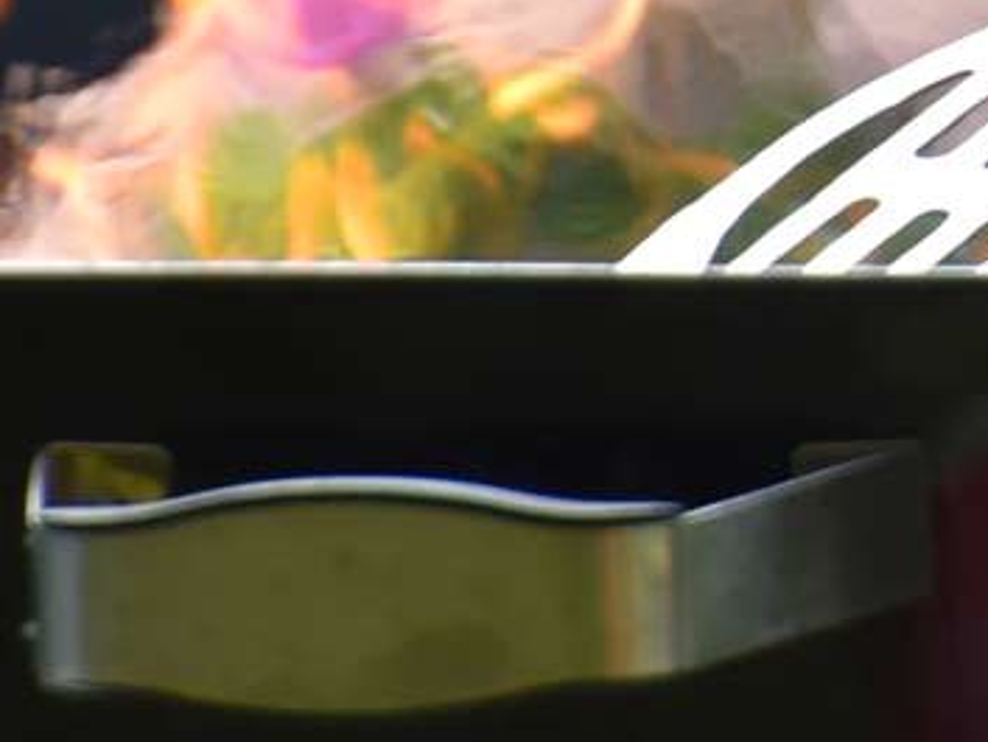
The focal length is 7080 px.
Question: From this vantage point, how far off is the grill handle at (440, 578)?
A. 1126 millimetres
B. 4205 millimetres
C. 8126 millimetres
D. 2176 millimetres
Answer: A

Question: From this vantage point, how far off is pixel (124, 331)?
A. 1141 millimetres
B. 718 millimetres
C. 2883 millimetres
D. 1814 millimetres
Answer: A

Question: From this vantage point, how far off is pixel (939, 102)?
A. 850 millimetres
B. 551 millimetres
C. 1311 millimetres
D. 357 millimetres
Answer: C

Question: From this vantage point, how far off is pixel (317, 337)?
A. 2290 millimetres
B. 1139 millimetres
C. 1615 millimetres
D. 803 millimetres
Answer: B

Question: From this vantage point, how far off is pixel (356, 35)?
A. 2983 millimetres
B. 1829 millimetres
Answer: B

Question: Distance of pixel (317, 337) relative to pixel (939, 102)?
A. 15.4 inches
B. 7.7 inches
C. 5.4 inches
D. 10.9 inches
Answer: B

